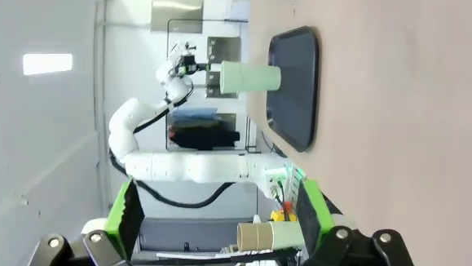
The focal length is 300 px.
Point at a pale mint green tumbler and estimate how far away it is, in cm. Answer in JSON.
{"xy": [239, 77], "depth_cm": 76.2}
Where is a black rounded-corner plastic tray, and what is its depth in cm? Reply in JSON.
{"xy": [291, 104], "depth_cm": 69.2}
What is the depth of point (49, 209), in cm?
250.3
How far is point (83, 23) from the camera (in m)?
3.417
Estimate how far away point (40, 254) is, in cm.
8.0
